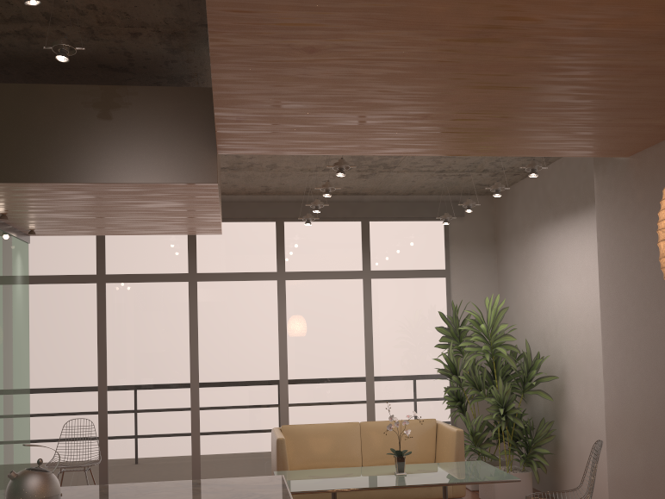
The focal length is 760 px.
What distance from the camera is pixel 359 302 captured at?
900cm

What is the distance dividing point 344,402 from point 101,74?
5.13 m

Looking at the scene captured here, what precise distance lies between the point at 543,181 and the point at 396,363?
2.71m

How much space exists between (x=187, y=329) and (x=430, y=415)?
9.96ft

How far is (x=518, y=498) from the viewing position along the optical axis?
290 inches

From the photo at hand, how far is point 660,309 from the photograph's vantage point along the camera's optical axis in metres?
4.48

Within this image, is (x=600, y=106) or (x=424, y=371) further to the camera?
(x=424, y=371)

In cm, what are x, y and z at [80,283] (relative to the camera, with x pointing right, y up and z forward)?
(-284, -39, 861)

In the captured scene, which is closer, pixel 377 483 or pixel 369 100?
pixel 369 100

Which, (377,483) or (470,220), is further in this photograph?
(470,220)

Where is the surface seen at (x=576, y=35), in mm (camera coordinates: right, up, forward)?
(913, 795, 2890)

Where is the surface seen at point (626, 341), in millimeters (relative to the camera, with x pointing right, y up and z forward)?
(1901, -596, 4862)

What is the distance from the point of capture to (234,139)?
13.8 feet

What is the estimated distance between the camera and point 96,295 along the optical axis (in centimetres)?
862

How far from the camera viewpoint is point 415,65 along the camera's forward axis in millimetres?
3163

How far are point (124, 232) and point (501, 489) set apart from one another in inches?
171

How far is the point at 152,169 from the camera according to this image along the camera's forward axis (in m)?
4.47

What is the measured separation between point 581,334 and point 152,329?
4675mm

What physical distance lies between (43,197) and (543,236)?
5.08 m

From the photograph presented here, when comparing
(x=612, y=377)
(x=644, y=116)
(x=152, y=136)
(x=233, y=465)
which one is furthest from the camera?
(x=233, y=465)

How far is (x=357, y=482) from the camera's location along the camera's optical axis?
19.2ft

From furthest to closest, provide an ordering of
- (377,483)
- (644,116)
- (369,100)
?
(377,483), (644,116), (369,100)

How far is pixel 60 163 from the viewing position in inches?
174
